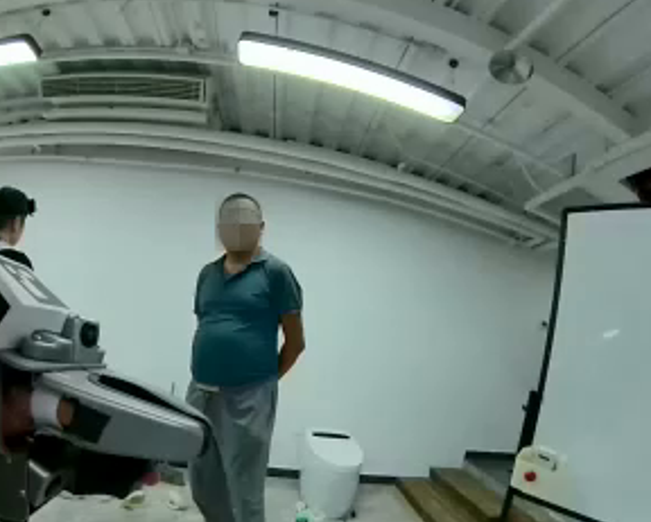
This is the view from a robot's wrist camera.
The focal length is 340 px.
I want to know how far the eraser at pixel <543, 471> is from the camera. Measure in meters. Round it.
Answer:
approx. 0.72 meters
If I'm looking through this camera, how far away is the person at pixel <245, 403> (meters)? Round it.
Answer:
approx. 1.28 meters
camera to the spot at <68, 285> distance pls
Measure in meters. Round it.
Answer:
approx. 2.73 meters
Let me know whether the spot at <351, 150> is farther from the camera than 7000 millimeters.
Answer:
no
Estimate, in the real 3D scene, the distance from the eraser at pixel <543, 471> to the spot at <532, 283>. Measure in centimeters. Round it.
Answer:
approx. 291 centimeters
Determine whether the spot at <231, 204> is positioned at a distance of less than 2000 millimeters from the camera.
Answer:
yes
